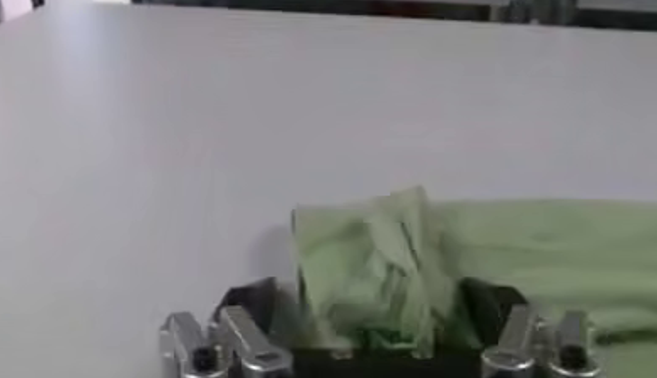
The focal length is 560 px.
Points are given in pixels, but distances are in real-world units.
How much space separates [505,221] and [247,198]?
13.7cm

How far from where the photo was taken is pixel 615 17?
1.274 metres

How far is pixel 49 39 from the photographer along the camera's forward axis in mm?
503

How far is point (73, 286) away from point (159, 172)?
0.094m

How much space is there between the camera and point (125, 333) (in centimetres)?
22.6

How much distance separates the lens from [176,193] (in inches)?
12.20

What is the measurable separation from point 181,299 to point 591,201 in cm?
21.1

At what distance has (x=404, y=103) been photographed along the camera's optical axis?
40.8 cm

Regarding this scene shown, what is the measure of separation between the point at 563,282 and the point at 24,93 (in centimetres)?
38.3

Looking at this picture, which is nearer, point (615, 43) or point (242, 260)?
point (242, 260)

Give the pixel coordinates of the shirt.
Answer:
(379, 267)

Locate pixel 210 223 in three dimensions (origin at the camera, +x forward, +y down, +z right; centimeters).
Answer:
(28.7, 1.7, -6.0)

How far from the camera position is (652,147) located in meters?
0.363

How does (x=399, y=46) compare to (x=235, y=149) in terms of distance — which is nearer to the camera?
(x=235, y=149)

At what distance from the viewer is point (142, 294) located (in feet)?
0.802

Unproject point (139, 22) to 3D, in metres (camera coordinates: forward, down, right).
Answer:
(0.544, -0.164, -0.186)

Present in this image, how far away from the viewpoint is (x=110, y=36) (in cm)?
51.5

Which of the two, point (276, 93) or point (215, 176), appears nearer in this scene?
point (215, 176)
